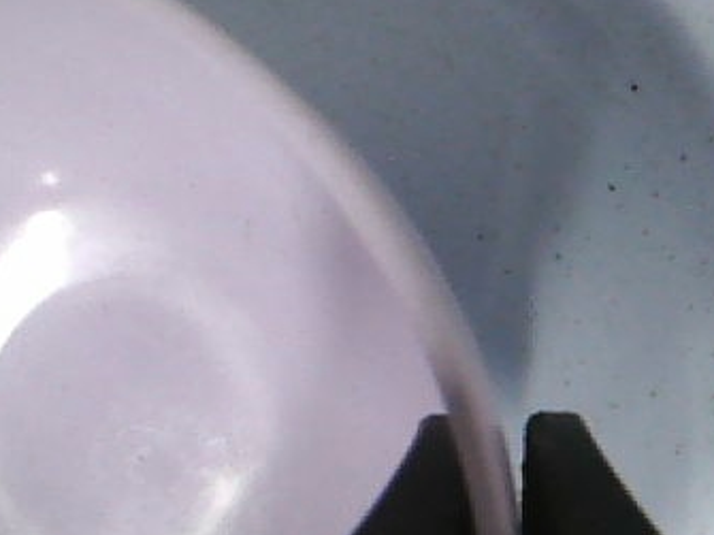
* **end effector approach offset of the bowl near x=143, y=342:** 3.4 cm.
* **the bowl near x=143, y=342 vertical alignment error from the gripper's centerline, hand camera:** Up by 0.2 cm.
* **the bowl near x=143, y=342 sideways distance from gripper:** Left by 5.2 cm.
